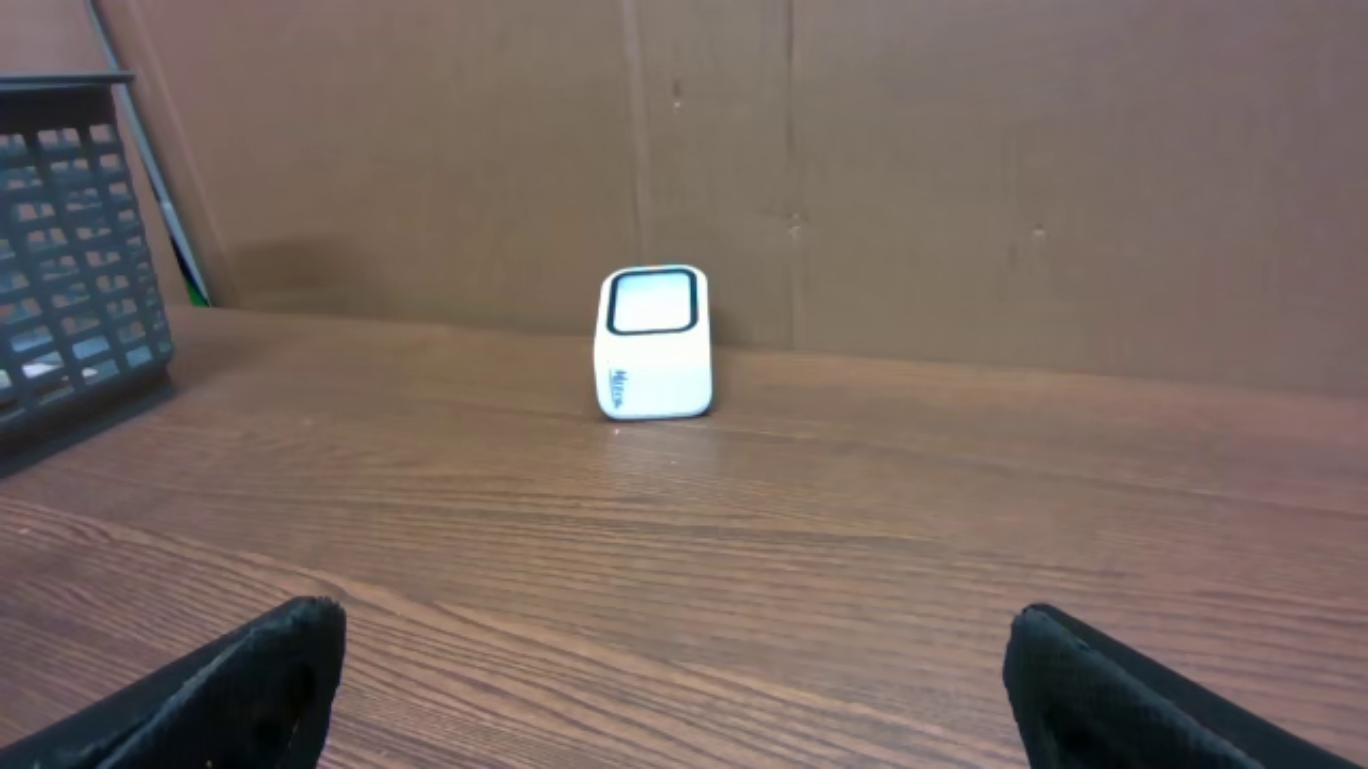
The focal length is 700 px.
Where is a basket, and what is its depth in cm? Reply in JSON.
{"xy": [75, 238], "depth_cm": 54.9}
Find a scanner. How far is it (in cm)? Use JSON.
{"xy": [657, 344], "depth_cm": 52.5}
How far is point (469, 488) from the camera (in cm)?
47.6
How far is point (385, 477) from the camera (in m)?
0.496
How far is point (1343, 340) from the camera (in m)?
0.488
